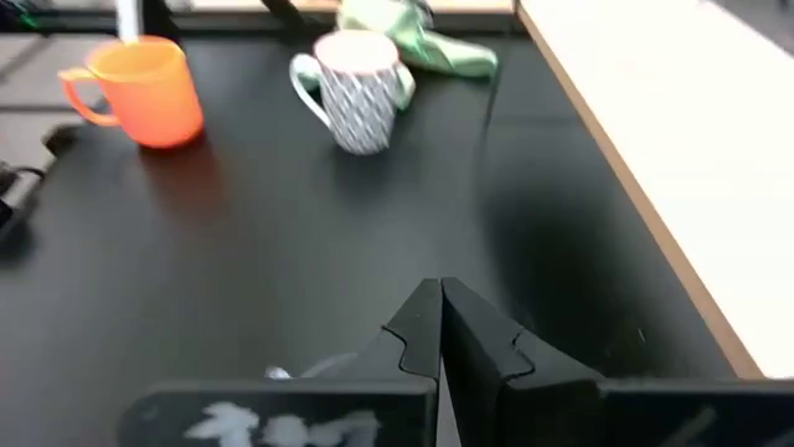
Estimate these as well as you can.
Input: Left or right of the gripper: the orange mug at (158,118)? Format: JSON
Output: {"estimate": "left"}
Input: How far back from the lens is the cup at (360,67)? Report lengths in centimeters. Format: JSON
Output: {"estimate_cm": 39}
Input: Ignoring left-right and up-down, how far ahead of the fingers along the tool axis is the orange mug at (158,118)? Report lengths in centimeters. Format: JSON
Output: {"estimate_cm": 34}
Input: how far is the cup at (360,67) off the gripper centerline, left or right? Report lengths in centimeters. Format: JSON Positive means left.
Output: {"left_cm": 5}
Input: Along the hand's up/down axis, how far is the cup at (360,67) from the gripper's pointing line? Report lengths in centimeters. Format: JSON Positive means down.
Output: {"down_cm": -6}
